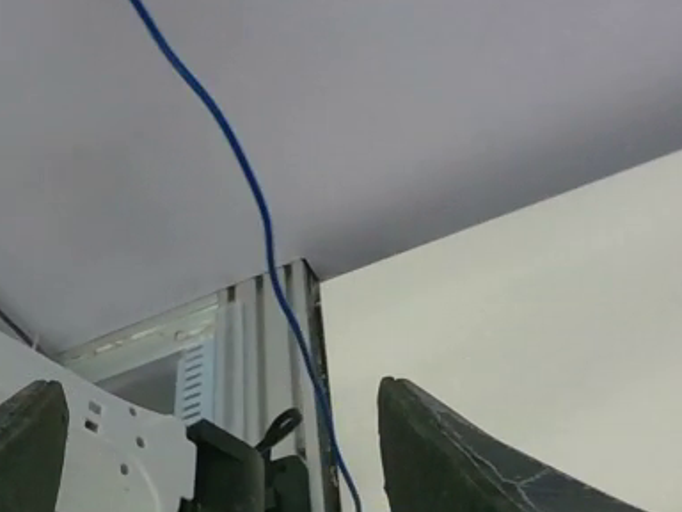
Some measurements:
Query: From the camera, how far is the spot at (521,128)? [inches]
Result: 25.8 in
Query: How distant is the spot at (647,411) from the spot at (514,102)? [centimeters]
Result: 26.6 cm
